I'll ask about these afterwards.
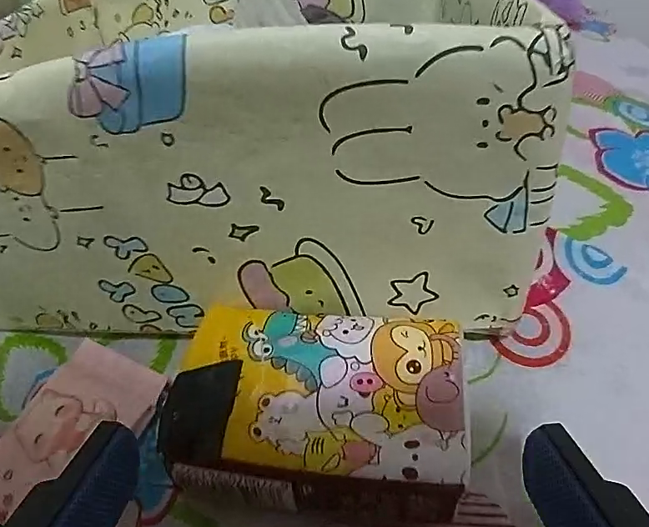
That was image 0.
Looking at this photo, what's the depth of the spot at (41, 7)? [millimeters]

~187 mm.

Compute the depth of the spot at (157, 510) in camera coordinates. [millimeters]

~120 mm.

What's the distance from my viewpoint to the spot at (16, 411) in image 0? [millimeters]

~145 mm.

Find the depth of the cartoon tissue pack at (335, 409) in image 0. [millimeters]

~114 mm.

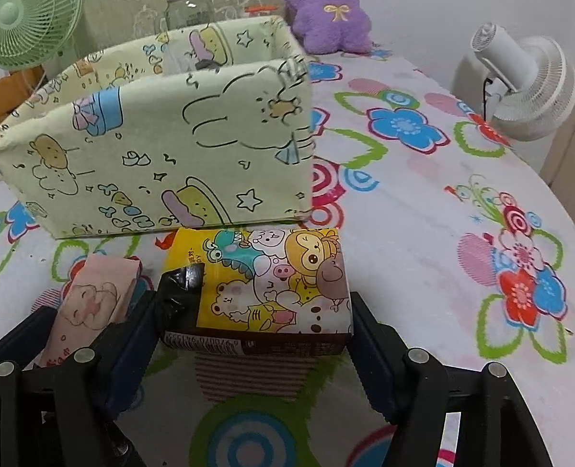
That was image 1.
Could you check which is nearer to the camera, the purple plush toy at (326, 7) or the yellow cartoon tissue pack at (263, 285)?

The yellow cartoon tissue pack.

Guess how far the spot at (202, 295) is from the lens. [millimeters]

~104 mm.

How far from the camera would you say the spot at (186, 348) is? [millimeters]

~103 mm.

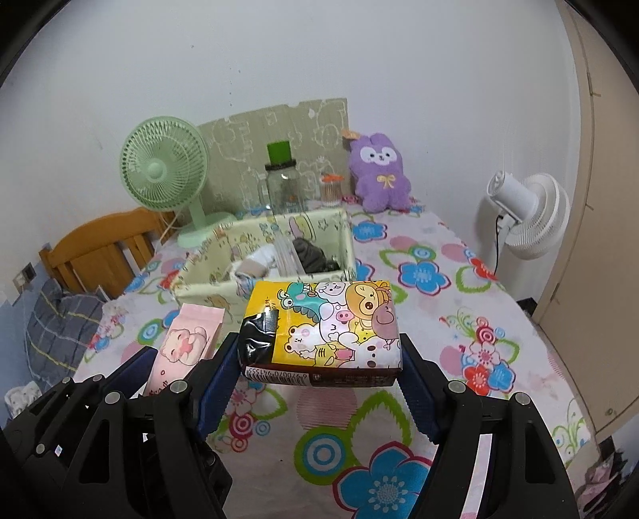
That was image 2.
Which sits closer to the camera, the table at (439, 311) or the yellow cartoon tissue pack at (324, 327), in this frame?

The yellow cartoon tissue pack.

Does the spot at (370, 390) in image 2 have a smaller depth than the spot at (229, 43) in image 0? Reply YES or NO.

NO.

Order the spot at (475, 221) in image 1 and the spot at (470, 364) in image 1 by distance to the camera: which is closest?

The spot at (470, 364) in image 1.

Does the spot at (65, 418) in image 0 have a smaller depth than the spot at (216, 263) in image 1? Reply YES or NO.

NO.

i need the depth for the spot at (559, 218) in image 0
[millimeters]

~195 mm.

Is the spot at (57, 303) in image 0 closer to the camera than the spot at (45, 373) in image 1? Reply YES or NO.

NO.

